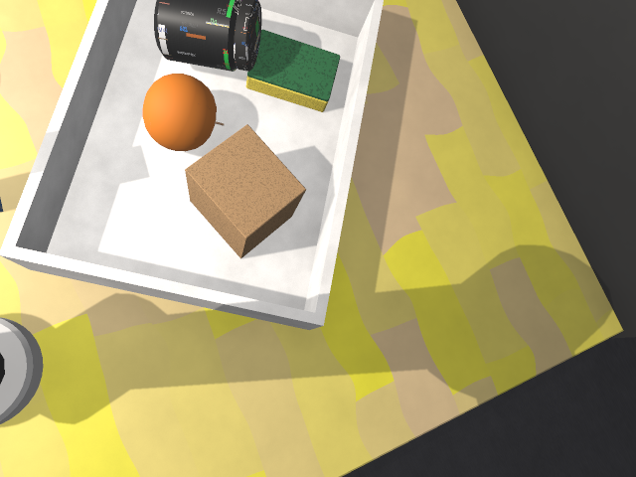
the sponge at column 293, row 72 observed depth:
57 cm
true distance the sponge at column 293, row 72 to the box at column 243, row 190:
19 cm
sensor-to-pixel column 35, row 397 distance:
46 cm
distance camera to the box at column 243, row 190:
45 cm
